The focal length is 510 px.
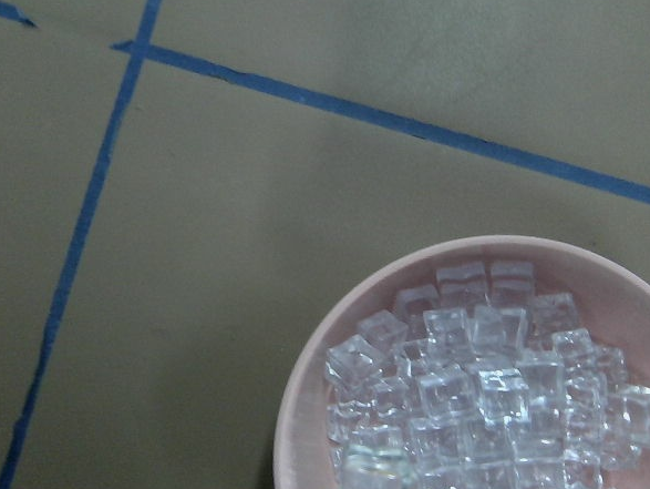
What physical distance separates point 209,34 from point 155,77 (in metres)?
0.045

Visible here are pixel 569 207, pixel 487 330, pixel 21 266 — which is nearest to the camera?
pixel 487 330

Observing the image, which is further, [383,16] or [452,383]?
[383,16]

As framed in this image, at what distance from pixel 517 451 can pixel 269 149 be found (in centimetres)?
22.6

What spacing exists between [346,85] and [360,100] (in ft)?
0.044

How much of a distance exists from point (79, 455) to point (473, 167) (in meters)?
0.314

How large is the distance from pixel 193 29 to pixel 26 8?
117 mm

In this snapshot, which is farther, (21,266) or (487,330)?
(21,266)

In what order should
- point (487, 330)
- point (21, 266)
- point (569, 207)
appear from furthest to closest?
1. point (21, 266)
2. point (569, 207)
3. point (487, 330)

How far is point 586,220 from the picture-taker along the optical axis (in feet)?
1.044

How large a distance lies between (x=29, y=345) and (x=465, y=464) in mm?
281

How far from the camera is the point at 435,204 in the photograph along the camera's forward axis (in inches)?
12.76

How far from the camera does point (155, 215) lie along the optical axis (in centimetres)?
33.5

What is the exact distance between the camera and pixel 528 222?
32.1 cm

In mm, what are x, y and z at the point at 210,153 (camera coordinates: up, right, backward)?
(59, -74, -335)

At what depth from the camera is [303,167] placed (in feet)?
1.083

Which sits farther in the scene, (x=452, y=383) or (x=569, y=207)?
(x=569, y=207)

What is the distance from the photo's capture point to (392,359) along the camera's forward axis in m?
0.274

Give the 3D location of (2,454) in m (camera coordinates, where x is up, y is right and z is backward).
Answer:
(-0.138, -0.212, -0.335)

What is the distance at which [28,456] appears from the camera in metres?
0.334

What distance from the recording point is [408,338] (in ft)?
0.896

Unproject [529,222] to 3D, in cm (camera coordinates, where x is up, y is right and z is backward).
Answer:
(1.4, 12.8, -32.1)

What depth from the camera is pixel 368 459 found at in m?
0.159
